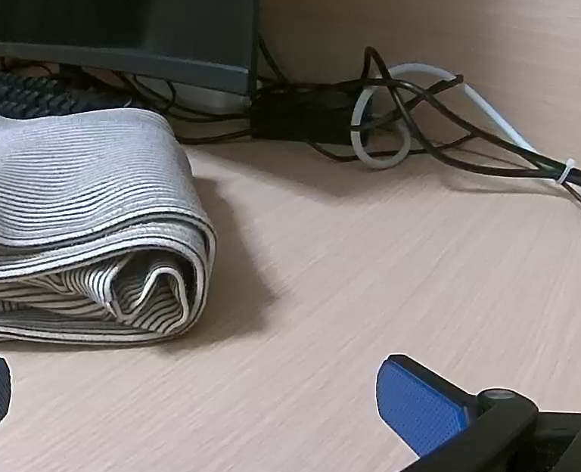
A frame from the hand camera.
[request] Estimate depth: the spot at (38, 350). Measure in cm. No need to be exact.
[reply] 26
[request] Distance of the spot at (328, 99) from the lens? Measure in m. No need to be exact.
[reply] 0.51
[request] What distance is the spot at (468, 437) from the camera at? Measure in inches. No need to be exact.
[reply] 3
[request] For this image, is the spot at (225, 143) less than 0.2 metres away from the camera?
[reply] No
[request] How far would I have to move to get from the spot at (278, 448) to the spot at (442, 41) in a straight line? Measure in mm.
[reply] 381
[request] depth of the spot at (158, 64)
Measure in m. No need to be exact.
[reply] 0.40
